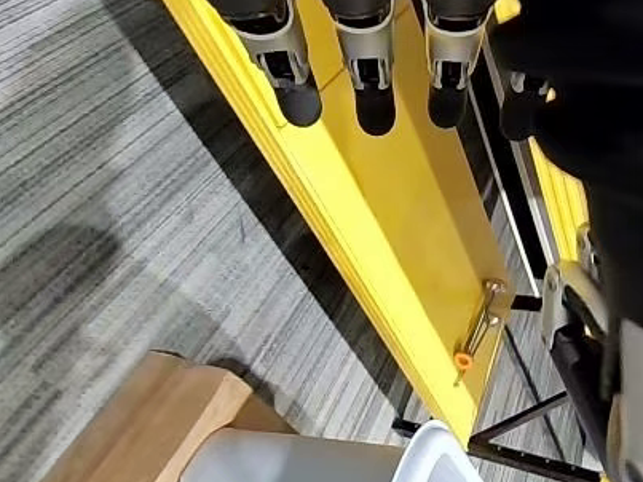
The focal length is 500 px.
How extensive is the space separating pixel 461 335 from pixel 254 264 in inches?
15.93

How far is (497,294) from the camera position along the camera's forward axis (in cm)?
104.4

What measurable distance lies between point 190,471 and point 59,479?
150 mm

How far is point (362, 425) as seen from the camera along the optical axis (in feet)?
3.154

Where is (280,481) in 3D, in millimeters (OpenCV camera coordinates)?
(-35, 219, 474)

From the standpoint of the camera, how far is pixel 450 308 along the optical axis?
0.885 m

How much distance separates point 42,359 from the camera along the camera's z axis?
1.933 feet

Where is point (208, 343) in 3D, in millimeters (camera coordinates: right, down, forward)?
(-153, 142, 731)

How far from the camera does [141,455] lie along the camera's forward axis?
57.9 centimetres

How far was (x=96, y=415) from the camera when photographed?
63.0 centimetres

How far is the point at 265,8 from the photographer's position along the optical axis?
0.391 ft

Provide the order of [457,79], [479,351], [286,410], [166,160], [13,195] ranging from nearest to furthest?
[457,79], [13,195], [166,160], [286,410], [479,351]

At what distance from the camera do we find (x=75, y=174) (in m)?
0.619

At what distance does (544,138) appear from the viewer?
66mm

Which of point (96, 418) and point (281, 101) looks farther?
point (96, 418)

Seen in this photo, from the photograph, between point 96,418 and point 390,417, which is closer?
point 96,418

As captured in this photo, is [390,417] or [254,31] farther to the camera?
[390,417]

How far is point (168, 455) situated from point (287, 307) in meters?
0.321

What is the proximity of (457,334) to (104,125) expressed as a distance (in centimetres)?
64.2

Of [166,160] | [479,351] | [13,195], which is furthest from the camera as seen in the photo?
[479,351]

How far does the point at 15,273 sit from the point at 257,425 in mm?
299

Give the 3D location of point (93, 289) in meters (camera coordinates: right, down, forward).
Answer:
(-0.257, 0.055, 0.629)

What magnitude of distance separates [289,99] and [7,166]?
0.509 m
